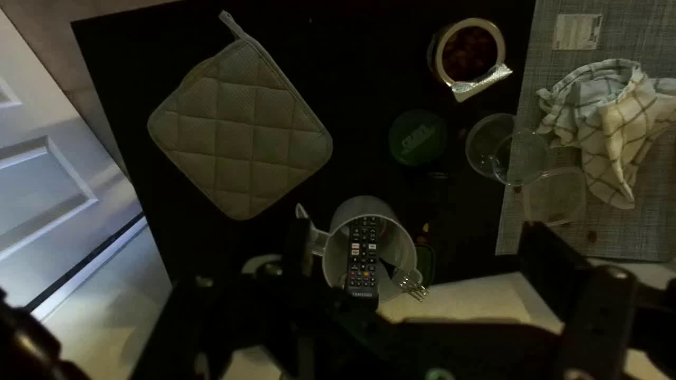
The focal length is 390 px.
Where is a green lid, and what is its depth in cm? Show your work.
Pixel: (417, 138)
Edge pixels: (387, 138), (447, 138)
Apparent size = 447 - 387 = 60 px
True size ≈ 8.8 cm
Distance = focal length × true size / apparent size = 390 × 8.8 / 60 = 57.2 cm
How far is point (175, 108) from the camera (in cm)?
54.6
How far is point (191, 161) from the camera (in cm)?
57.2
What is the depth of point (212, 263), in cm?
64.7
